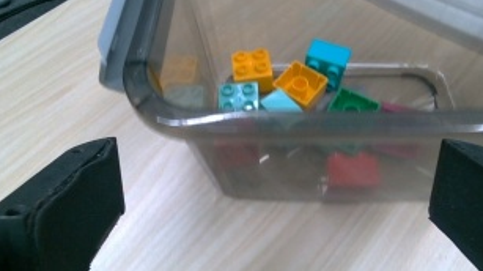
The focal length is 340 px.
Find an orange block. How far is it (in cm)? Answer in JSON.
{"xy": [250, 62], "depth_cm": 28.4}
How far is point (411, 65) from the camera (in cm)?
30.2
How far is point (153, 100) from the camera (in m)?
0.14
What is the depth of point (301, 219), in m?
0.24
